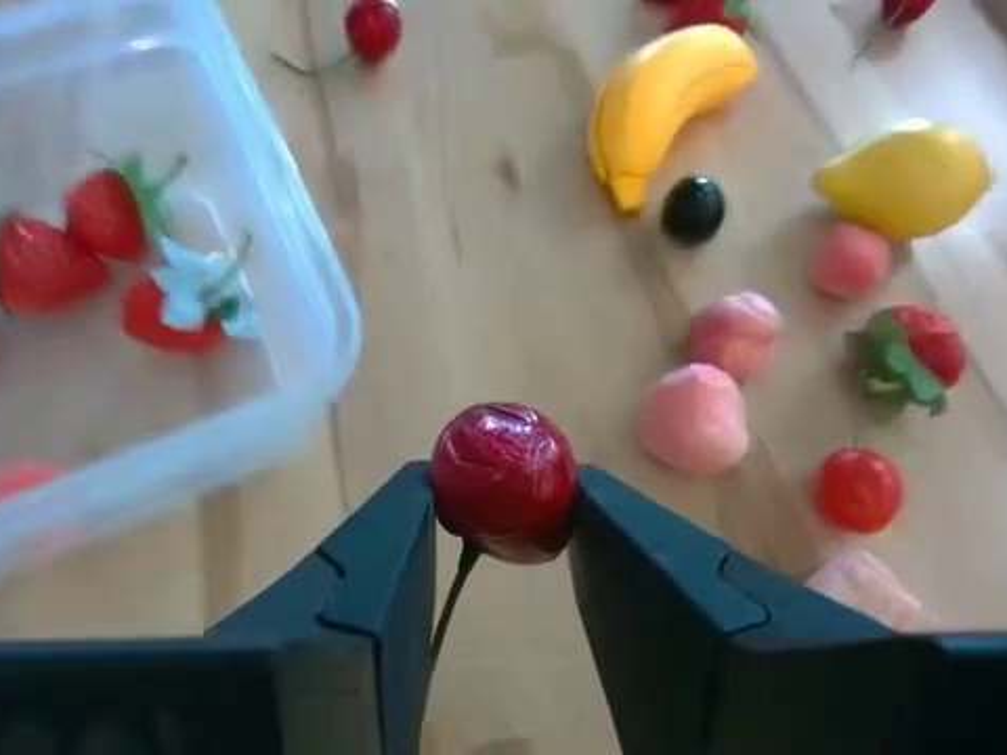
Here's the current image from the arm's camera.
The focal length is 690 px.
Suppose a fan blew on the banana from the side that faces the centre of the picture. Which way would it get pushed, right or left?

right

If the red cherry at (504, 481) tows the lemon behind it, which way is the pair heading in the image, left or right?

left

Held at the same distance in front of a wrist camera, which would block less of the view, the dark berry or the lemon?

the dark berry

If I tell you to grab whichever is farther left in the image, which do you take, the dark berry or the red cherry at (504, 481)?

the red cherry

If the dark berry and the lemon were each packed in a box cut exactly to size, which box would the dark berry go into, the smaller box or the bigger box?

the smaller box

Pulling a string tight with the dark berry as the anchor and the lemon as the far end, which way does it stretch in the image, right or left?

right

